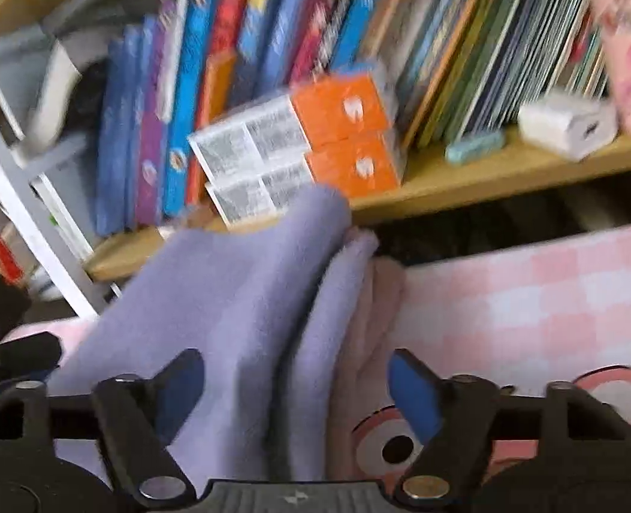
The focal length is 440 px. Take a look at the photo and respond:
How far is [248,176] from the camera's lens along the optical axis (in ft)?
1.057

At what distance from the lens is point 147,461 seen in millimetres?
60

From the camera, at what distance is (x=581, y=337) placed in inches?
7.08

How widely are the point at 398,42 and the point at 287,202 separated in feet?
0.467

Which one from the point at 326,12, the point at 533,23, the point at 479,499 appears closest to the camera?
the point at 479,499

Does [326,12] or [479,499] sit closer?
[479,499]

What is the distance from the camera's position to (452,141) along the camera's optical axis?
1.013 feet

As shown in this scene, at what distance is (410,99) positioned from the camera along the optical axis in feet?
0.999

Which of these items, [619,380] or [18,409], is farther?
[619,380]

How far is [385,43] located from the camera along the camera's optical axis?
29.1cm

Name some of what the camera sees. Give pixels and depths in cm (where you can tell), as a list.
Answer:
- garment (249, 308)
- wooden bookshelf (489, 176): 26.1 cm

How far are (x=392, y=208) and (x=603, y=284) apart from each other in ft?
0.475

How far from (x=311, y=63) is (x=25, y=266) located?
18.82 inches

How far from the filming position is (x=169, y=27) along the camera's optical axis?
0.331 meters

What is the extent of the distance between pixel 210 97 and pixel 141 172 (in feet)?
0.406

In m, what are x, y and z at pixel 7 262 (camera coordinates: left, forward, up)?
(0.411, 0.498, -0.010)

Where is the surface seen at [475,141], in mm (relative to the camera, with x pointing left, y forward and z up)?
(-111, 288, 79)

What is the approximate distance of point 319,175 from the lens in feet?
1.003
